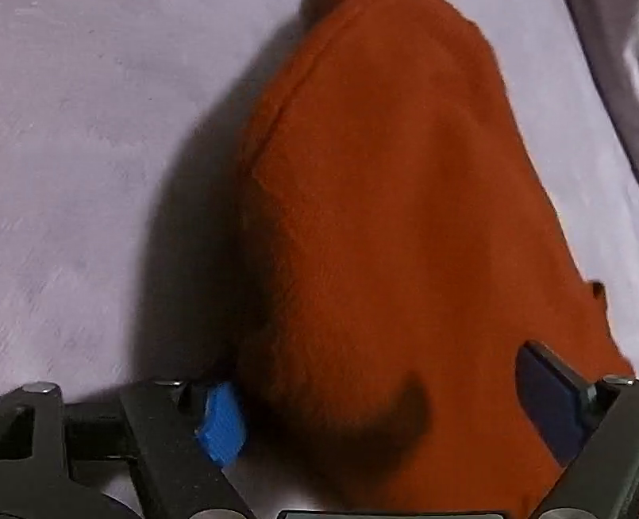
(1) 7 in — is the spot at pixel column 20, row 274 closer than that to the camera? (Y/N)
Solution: Y
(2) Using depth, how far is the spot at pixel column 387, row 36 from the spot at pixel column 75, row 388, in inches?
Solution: About 5.9 in
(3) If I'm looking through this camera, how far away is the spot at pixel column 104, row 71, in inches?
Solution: About 5.1 in
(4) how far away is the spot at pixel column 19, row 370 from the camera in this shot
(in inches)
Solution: About 4.0 in
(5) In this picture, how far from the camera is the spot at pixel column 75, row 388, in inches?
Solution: About 4.3 in
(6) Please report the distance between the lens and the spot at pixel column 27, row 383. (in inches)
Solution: About 4.0 in
